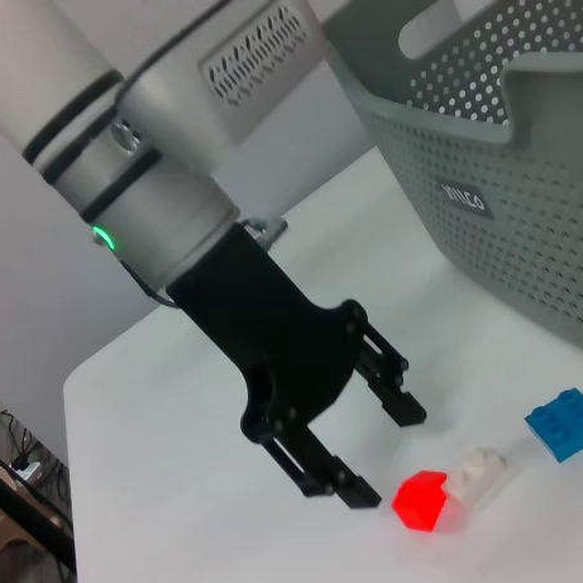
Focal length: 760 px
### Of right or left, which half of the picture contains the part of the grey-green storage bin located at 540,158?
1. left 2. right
2.

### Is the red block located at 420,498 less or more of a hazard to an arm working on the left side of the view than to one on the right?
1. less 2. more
1.

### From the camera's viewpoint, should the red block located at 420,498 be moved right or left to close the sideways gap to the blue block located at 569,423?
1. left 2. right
2.

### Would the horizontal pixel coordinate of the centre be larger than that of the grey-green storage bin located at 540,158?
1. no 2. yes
1.

